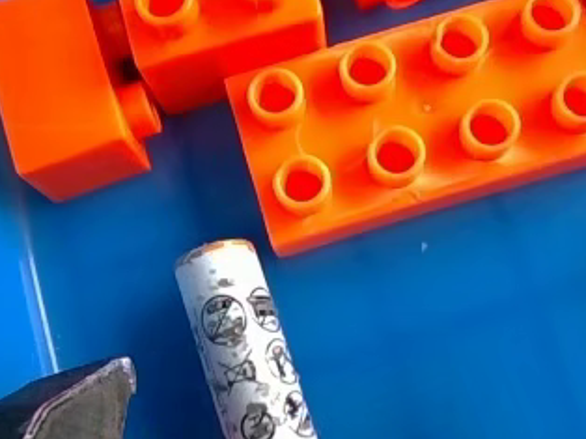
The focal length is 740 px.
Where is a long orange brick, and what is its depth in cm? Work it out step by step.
Location: (426, 109)
Opposite edges: (405, 26), (457, 201)
Span in pixels = sqrt((457 - 405)^2 + (201 - 26)^2) = 183 px
Actual span: about 3.0 cm
Distance from the camera = focal length * actual span / span in pixels = 740 * 3.0 / 183 = 12.1 cm
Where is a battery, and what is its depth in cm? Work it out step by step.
Location: (256, 389)
Opposite edges: (215, 404), (299, 378)
Span in pixels = sqrt((299 - 215)^2 + (404 - 378)^2) = 88 px
Actual span: about 1.3 cm
Distance from the camera = focal length * actual span / span in pixels = 740 * 1.3 / 88 = 10.9 cm
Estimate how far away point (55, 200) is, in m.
0.127
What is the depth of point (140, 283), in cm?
12.6
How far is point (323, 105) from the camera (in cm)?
12.0
